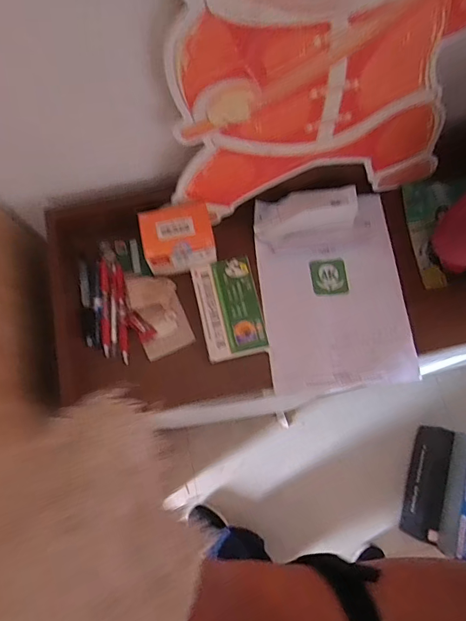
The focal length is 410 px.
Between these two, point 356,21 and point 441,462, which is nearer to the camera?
point 356,21

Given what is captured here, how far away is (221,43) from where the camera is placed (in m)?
0.376

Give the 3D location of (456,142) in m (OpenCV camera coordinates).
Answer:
(0.358, -0.269, 0.660)

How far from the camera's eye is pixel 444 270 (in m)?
0.620

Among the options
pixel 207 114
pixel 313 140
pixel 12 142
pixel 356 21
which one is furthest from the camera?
pixel 12 142

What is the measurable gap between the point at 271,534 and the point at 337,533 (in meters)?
0.182

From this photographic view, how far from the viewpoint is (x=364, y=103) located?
471 mm

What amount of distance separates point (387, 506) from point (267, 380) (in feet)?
2.610

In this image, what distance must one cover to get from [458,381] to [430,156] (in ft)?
2.852

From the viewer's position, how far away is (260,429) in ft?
3.996

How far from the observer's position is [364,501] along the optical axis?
1145 mm

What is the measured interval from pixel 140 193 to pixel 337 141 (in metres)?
0.268

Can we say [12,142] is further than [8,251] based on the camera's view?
Yes

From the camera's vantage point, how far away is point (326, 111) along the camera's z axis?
46.7 centimetres

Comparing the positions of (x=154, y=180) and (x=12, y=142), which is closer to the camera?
(x=154, y=180)

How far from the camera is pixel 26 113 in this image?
87.1 centimetres

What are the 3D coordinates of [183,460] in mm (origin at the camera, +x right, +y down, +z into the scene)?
(-140, 426, 1170)

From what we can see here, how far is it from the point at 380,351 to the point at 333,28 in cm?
39.3

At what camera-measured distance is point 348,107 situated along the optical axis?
47.0 centimetres

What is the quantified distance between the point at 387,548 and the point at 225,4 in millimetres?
1234

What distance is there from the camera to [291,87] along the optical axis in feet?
1.404

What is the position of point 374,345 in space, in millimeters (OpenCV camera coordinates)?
(201, 49, 584)

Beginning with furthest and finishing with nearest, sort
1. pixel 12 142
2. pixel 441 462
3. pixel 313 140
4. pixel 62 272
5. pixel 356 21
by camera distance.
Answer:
pixel 441 462 → pixel 12 142 → pixel 62 272 → pixel 313 140 → pixel 356 21
